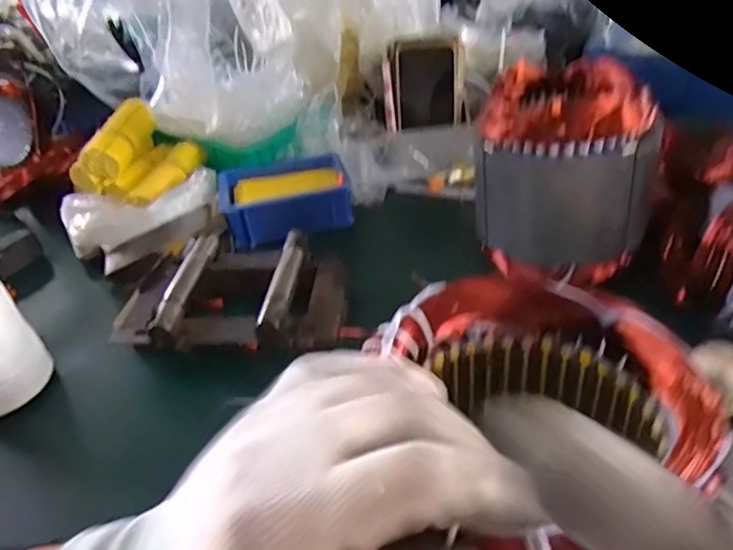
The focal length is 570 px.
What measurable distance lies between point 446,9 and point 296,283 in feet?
2.204

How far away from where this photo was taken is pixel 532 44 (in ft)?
2.503

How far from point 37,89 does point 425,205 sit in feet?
1.993

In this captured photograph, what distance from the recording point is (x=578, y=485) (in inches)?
4.01

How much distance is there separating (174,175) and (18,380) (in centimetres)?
29.7

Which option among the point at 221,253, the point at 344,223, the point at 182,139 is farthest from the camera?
the point at 182,139

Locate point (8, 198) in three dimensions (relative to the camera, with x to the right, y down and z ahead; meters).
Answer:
(-0.465, -0.099, 0.745)

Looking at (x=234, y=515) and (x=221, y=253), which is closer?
(x=234, y=515)

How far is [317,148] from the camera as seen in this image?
0.742 meters

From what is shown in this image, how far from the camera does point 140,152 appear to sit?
750 millimetres

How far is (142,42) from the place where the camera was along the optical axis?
0.721 metres

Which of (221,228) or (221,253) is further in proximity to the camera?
(221,228)

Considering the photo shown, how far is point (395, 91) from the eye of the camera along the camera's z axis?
2.419ft

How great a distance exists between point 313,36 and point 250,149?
0.787ft

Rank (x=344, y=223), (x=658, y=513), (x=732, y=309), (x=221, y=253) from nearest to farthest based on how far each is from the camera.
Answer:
(x=658, y=513) → (x=732, y=309) → (x=221, y=253) → (x=344, y=223)

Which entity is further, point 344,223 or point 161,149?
point 161,149

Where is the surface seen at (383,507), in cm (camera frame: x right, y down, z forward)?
(0.4, 6.1, 15.0)

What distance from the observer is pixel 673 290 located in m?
0.495

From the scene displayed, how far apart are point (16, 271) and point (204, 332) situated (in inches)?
12.13

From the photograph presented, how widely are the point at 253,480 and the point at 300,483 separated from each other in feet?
0.049

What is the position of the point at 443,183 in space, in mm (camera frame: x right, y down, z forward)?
(97, -115, 721)

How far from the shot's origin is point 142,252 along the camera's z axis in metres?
0.615

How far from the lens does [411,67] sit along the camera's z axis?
999 millimetres
